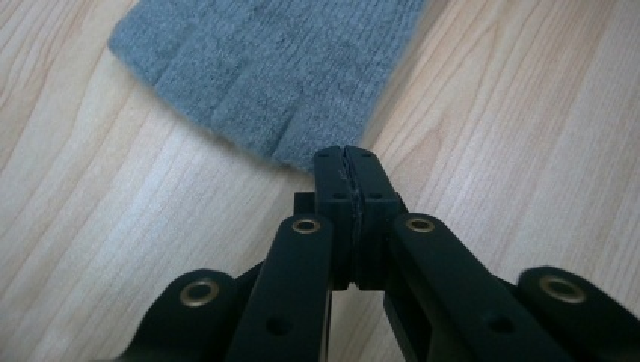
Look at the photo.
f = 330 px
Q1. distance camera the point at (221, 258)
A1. 0.106 metres

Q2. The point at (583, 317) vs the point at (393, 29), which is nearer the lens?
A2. The point at (583, 317)

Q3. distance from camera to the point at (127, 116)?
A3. 0.117 metres

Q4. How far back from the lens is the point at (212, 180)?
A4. 0.112 metres

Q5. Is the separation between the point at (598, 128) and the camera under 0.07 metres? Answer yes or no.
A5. No

